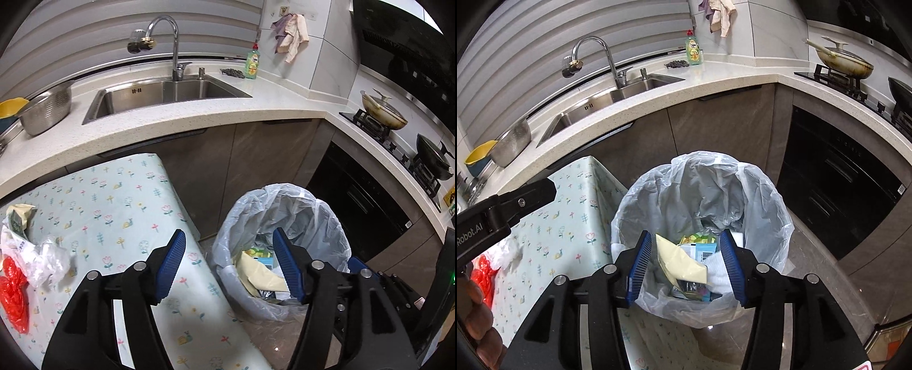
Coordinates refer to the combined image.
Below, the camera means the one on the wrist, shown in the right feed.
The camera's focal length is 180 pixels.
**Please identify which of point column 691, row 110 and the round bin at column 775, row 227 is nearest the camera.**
The round bin at column 775, row 227

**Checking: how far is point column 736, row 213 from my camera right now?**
36.0 cm

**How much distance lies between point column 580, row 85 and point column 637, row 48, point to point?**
38.7 cm

